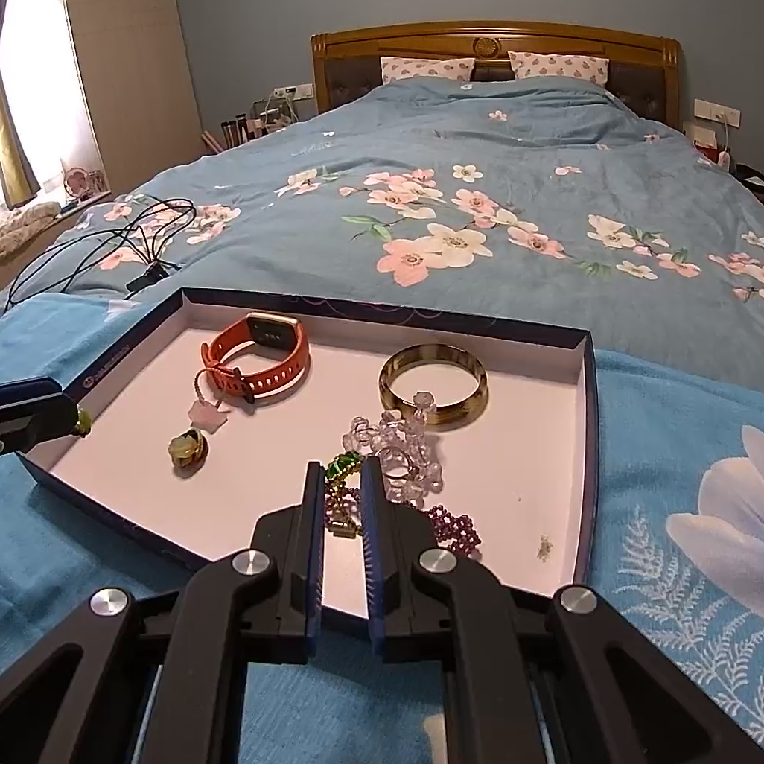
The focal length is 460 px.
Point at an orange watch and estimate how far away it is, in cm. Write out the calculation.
Location: (263, 329)
Edge pixels: (209, 379), (305, 331)
Size in pixels = √((305 − 209)² + (379 − 331)²) = 107 px
Physical size ≈ 6.7 cm
Depth = focal length × physical size ÷ size in pixels = 460 × 6.7 ÷ 107 = 28.8 cm
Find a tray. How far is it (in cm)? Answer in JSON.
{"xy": [520, 467], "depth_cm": 20.7}
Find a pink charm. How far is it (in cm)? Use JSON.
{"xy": [206, 417], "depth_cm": 25.8}
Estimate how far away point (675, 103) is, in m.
1.337
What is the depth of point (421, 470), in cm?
21.2
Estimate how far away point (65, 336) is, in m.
0.376
